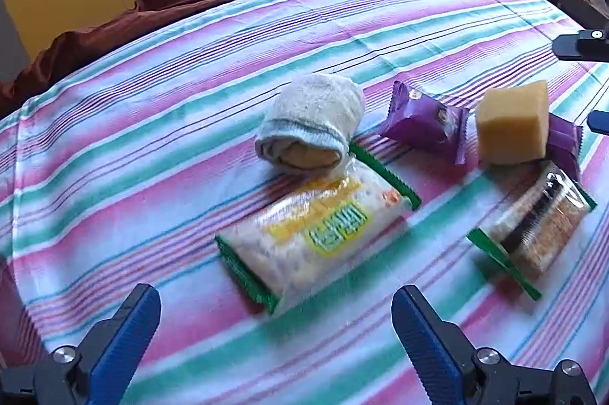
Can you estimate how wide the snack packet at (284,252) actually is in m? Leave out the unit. 0.05
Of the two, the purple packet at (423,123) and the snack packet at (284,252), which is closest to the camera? snack packet
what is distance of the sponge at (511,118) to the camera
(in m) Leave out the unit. 0.17
